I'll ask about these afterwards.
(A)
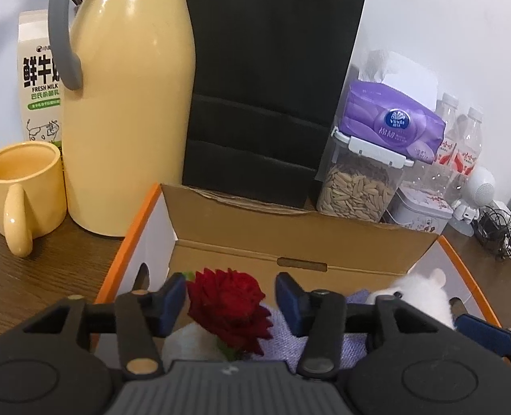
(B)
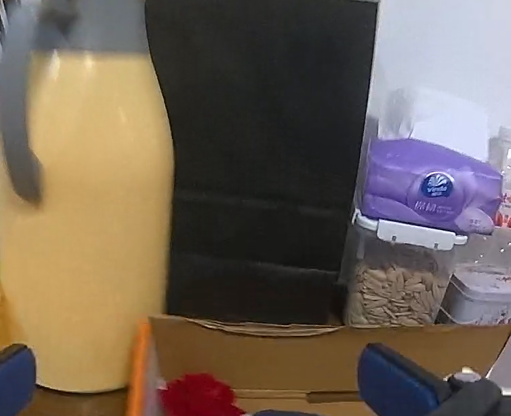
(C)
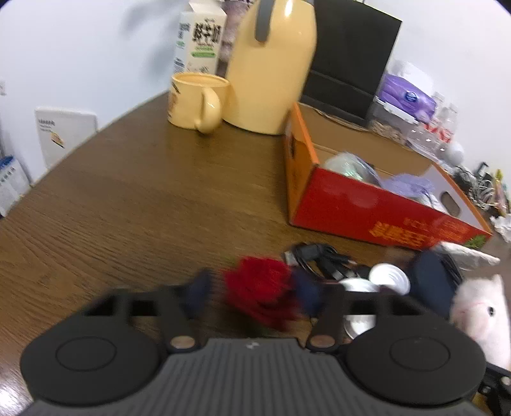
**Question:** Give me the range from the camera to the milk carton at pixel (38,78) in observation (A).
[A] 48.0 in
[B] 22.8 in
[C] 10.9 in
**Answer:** [C] 10.9 in

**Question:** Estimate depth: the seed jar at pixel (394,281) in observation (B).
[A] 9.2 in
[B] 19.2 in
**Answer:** [B] 19.2 in

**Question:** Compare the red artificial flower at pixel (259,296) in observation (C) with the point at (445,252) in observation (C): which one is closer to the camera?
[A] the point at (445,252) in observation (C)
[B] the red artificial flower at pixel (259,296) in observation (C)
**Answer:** [B] the red artificial flower at pixel (259,296) in observation (C)

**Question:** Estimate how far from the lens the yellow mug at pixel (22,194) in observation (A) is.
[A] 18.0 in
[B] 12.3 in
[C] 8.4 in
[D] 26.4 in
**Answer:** [C] 8.4 in

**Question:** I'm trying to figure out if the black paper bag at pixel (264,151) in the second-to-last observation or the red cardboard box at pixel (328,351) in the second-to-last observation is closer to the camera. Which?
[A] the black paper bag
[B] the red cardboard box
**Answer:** [B] the red cardboard box

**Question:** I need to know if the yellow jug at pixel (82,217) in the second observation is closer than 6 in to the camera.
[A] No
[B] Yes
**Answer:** [A] No

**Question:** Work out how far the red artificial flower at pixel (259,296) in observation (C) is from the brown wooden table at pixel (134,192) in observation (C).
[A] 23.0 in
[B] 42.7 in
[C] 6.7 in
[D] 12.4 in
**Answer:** [C] 6.7 in

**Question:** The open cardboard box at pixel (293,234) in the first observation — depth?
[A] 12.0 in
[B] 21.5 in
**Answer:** [A] 12.0 in

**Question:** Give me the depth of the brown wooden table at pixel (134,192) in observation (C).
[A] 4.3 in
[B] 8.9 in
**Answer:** [B] 8.9 in

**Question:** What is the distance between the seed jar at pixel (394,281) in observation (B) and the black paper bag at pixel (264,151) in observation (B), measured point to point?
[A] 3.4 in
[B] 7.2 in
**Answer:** [B] 7.2 in

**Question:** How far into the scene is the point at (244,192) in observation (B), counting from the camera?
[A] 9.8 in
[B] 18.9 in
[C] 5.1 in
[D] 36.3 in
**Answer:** [B] 18.9 in

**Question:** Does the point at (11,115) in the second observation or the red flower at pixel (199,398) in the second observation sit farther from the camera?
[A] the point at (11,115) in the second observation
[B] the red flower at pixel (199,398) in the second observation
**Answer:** [B] the red flower at pixel (199,398) in the second observation

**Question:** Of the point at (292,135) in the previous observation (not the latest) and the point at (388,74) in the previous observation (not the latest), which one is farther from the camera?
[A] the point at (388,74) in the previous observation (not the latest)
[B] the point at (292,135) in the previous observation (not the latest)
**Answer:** [A] the point at (388,74) in the previous observation (not the latest)

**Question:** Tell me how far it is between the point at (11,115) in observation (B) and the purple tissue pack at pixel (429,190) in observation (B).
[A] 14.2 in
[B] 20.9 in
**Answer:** [A] 14.2 in

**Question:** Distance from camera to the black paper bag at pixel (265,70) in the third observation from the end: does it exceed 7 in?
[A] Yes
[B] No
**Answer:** [A] Yes

